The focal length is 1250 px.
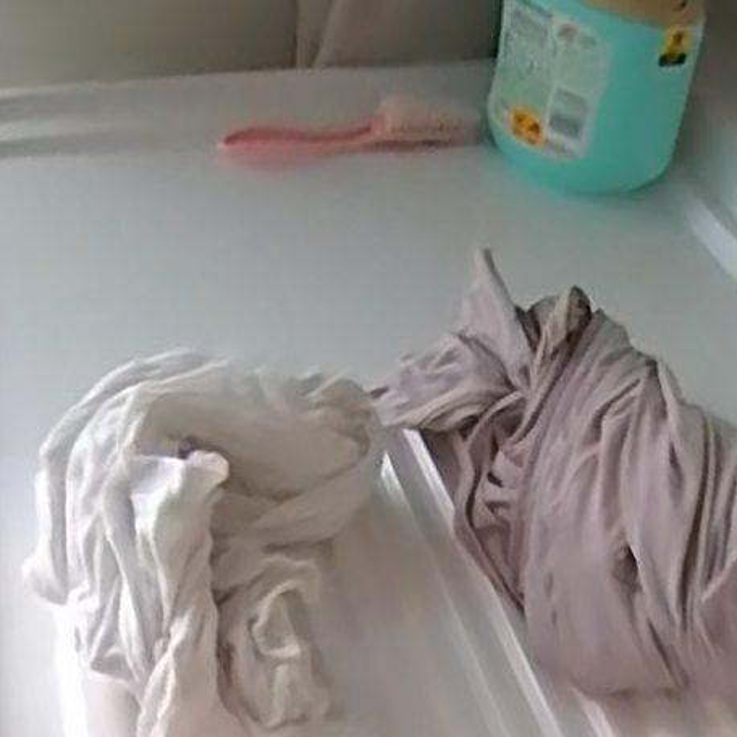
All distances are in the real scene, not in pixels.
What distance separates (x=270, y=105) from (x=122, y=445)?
0.472 meters

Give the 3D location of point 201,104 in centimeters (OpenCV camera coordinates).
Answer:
(-12.5, -19.8, 92.7)

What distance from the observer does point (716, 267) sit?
0.853 m

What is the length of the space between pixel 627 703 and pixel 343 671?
12.7 cm

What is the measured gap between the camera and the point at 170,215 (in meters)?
0.912

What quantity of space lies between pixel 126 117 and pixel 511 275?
30.5 cm

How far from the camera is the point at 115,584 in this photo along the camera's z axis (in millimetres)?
485

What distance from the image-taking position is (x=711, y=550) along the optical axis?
1.640 ft

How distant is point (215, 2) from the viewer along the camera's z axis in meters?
1.302

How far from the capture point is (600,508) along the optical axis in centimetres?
53.0

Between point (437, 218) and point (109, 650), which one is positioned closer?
point (109, 650)

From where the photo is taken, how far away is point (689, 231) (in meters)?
0.874

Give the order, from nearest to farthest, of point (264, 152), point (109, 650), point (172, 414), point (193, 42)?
point (109, 650) → point (172, 414) → point (264, 152) → point (193, 42)

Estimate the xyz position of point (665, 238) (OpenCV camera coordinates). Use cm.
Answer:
(21.2, -9.3, 88.6)

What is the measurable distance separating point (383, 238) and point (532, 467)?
1.289 feet

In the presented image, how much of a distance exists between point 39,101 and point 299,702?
576 mm

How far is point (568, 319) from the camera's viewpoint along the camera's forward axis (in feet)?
2.017

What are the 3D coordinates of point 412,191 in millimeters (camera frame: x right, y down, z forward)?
(33, -131, 920)

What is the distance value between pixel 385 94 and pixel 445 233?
114 millimetres

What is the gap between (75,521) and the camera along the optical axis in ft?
1.649

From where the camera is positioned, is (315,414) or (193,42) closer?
(315,414)

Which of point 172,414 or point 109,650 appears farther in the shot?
point 172,414

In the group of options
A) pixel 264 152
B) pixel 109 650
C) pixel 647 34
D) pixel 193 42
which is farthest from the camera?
pixel 193 42
